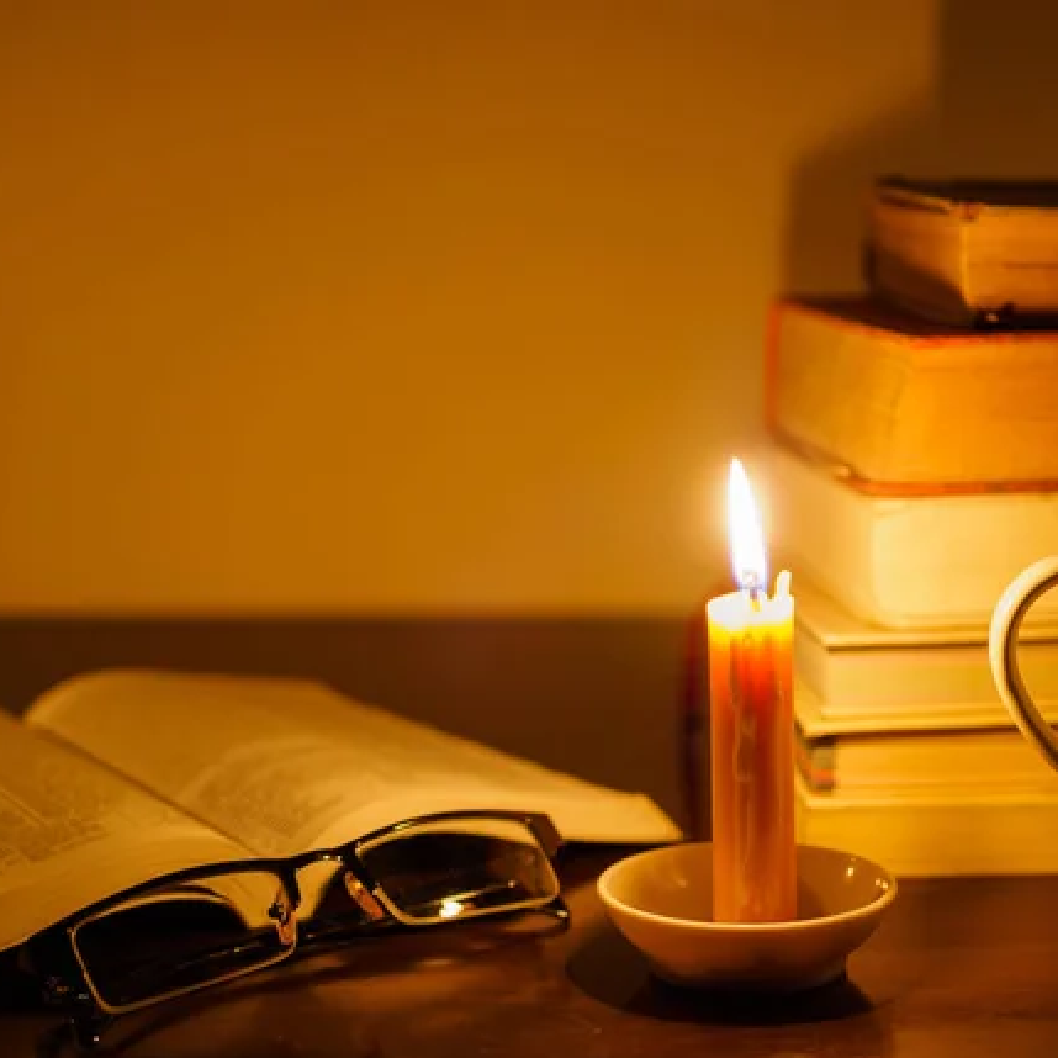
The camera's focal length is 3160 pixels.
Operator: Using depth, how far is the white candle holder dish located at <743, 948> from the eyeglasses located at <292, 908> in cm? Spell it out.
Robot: Twelve centimetres
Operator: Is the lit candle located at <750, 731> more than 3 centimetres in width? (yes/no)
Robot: No
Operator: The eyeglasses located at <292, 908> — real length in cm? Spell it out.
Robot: Fourteen centimetres
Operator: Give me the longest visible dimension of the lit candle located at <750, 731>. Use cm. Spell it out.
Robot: Eleven centimetres
